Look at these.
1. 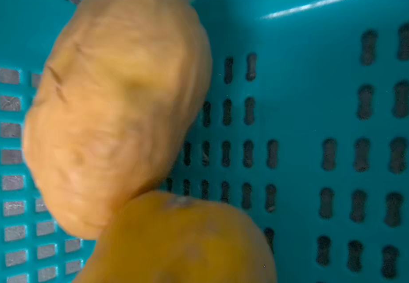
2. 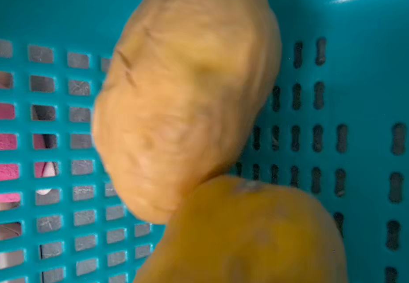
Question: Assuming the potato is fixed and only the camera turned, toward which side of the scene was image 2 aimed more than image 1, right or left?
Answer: left

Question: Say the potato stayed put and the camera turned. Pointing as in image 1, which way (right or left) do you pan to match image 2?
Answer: left

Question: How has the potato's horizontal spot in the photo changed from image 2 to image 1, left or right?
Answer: left

